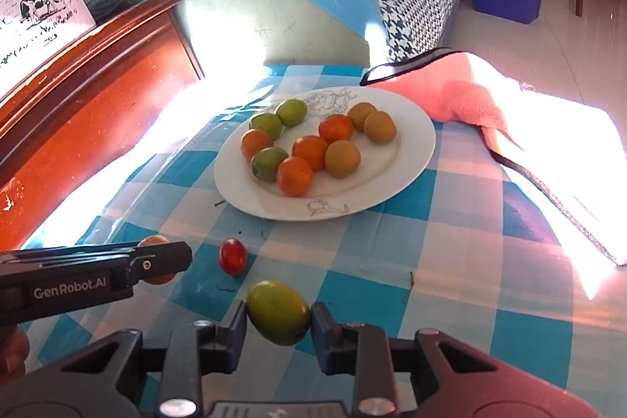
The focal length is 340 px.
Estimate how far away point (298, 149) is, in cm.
27.5
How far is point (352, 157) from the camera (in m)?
0.26
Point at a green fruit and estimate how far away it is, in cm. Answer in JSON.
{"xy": [278, 312], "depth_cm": 12.0}
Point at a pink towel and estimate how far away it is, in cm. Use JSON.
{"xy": [462, 96], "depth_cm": 25.9}
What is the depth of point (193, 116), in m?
0.46
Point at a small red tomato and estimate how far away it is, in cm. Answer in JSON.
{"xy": [233, 256], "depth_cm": 23.8}
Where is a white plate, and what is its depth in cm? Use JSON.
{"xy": [412, 150], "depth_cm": 25.6}
